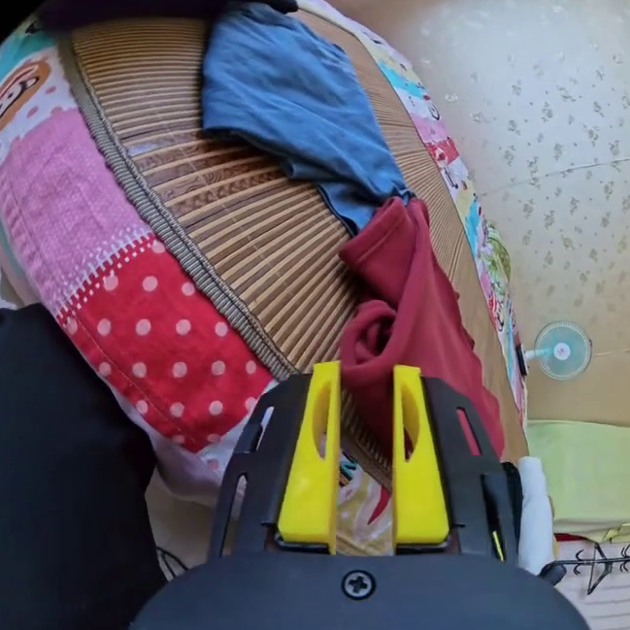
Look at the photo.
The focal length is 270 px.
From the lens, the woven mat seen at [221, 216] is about 0.159 metres away.
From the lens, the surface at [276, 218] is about 0.191 metres away.
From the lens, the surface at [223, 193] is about 0.165 metres away.
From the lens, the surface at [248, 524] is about 0.056 metres away.
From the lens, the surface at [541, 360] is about 1.213 metres away.
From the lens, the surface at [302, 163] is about 0.213 metres away.
